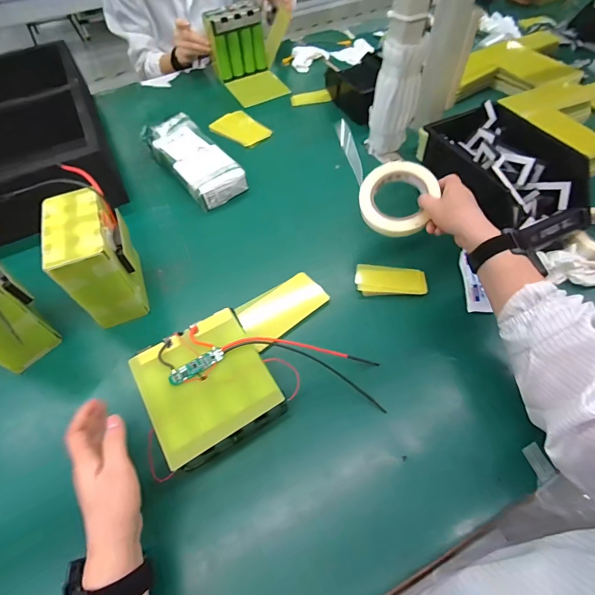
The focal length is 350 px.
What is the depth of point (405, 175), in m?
0.52
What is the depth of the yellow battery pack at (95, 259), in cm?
51.6
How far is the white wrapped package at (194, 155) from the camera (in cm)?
72.7
